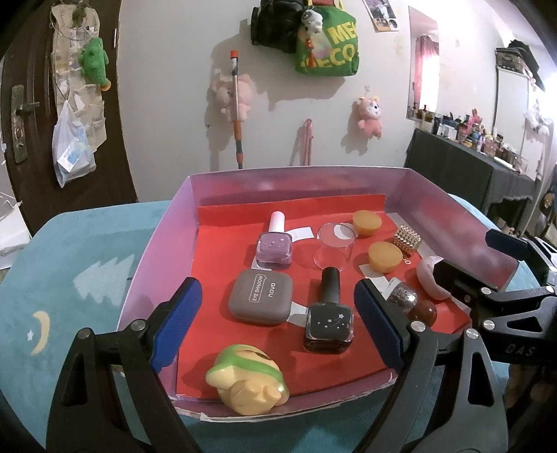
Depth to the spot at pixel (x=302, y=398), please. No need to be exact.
10 cm.
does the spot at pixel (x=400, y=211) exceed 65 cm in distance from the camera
Nope.
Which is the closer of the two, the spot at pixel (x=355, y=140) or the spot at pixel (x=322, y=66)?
The spot at pixel (x=322, y=66).
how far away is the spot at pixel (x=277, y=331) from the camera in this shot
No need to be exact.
15 cm.
